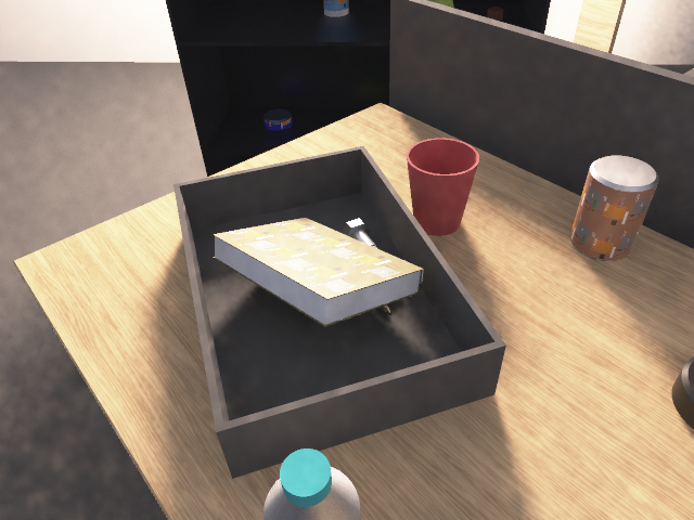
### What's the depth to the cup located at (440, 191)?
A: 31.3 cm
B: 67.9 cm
B: 67.9 cm

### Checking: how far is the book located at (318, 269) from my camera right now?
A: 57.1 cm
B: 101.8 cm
A: 57.1 cm

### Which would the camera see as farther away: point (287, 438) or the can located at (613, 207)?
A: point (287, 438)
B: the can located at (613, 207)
B: the can located at (613, 207)

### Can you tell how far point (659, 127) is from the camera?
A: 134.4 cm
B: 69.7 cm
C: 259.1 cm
B: 69.7 cm

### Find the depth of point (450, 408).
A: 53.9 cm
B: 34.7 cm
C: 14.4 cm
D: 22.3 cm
A: 53.9 cm

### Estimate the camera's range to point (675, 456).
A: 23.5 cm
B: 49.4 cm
B: 49.4 cm

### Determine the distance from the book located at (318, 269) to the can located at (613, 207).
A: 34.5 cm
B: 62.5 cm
A: 34.5 cm

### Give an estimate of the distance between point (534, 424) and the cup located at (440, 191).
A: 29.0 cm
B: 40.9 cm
A: 29.0 cm

